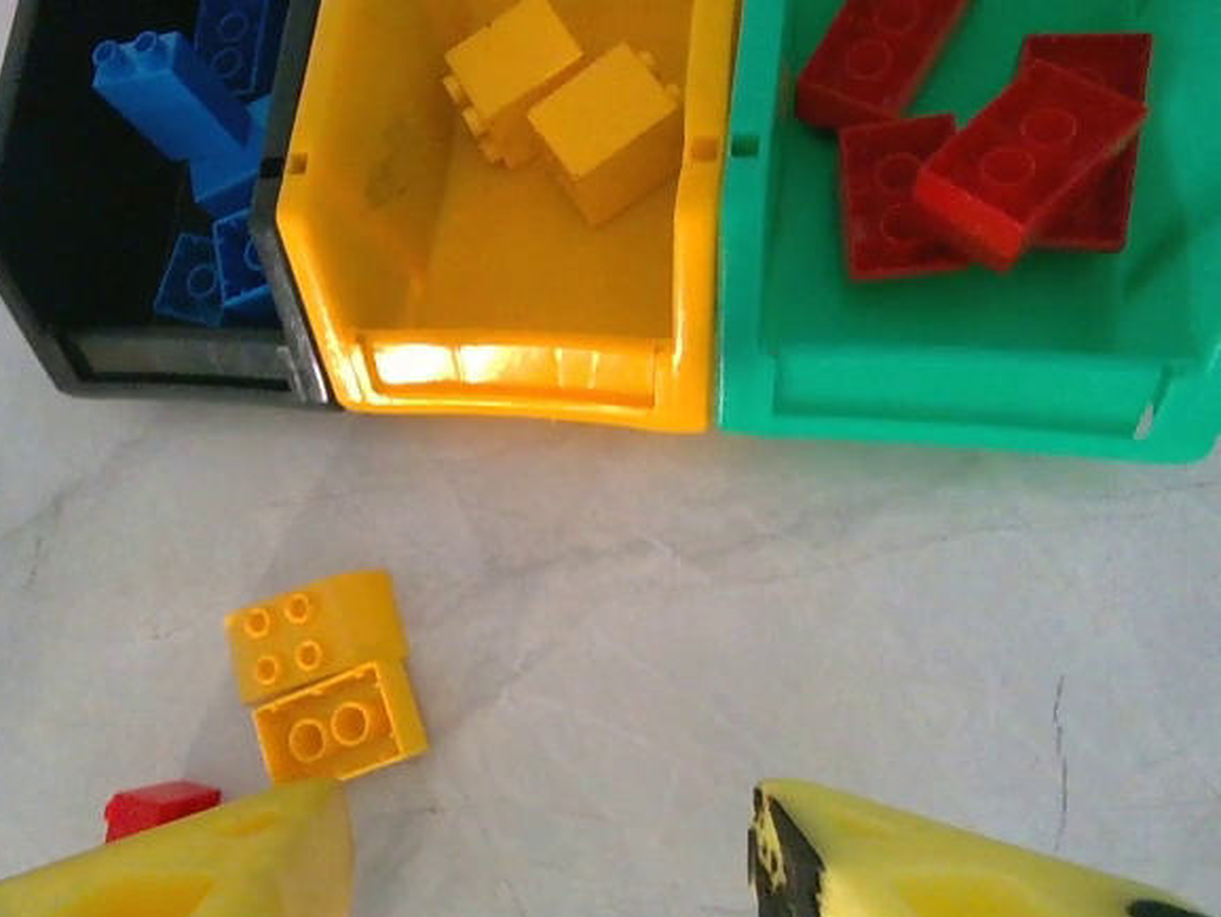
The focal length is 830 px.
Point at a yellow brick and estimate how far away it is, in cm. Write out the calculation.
Position in the image: (609, 132)
Edges: (556, 174), (674, 88)
Size in pixels = √((674 - 556)² + (174 - 88)²) = 146 px
Real size ≈ 4.5 cm
Depth = focal length · real size / size in pixels = 830 · 4.5 / 146 = 25.6 cm
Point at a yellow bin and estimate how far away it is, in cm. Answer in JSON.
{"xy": [457, 286], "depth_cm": 29.7}
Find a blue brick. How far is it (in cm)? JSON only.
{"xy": [153, 79], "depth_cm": 26.5}
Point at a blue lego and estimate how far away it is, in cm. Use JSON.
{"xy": [191, 286], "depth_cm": 30.8}
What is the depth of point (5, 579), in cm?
33.9
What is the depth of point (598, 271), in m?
0.285
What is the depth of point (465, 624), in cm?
28.1
